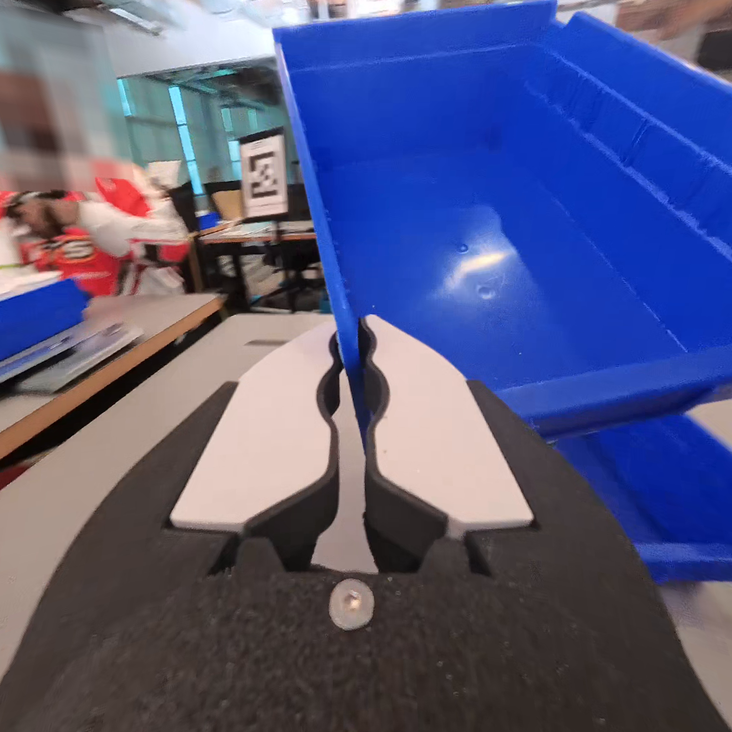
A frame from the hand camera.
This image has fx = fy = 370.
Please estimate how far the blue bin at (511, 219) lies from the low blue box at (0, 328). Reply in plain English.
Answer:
roughly 33.3 in
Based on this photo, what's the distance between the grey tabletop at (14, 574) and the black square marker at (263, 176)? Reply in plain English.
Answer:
They're about 52.8 in apart.
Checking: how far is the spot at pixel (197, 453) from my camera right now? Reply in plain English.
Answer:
3.0 in.
